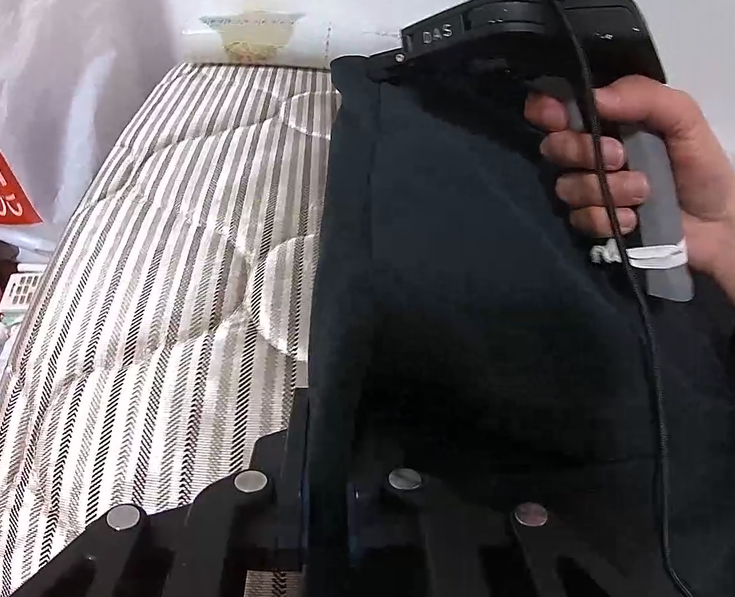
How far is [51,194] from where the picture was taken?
262 millimetres

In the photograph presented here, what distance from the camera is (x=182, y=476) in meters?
0.116

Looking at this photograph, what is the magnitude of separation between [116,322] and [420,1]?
1.118ft

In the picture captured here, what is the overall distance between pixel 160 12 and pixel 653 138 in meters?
0.388

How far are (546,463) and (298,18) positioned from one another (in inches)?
13.10

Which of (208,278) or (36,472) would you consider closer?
(36,472)

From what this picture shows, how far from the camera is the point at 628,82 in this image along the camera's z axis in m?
0.130

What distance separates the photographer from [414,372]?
0.119m

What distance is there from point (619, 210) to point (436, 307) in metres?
0.108

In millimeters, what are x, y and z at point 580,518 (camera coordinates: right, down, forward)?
(76, 75, 113)

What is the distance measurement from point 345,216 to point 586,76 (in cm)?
11.5

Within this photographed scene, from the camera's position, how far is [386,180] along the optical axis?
0.162 metres

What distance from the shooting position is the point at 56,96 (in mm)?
223

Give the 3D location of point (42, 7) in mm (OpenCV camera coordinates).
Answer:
(-226, -214, 167)

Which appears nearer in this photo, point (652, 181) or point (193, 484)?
point (193, 484)

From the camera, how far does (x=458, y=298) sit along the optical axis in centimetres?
13.5

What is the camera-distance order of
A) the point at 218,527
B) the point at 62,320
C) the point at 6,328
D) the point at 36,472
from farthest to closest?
the point at 6,328 → the point at 62,320 → the point at 36,472 → the point at 218,527

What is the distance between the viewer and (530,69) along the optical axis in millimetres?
151

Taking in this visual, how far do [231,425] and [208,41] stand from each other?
28.9cm

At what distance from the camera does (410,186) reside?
0.531ft

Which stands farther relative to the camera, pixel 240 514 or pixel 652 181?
pixel 652 181

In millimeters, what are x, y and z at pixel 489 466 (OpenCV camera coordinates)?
(40, 53, 120)

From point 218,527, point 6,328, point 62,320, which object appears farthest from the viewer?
point 6,328
